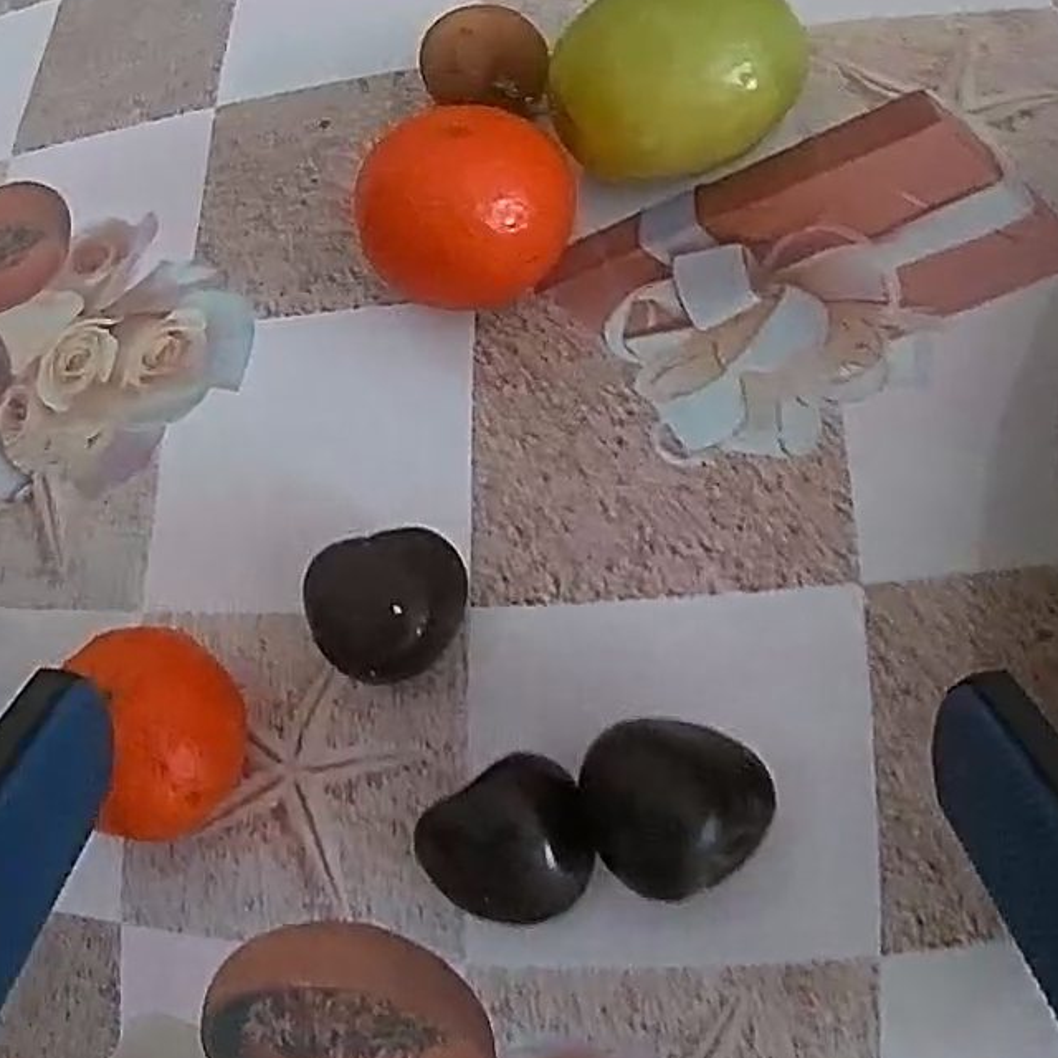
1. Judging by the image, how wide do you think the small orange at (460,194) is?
Best guess: 3.8 cm.
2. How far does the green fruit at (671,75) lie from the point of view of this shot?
The camera is 16.8 cm from the green fruit at (671,75).
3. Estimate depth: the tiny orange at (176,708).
14.9 cm from the camera.
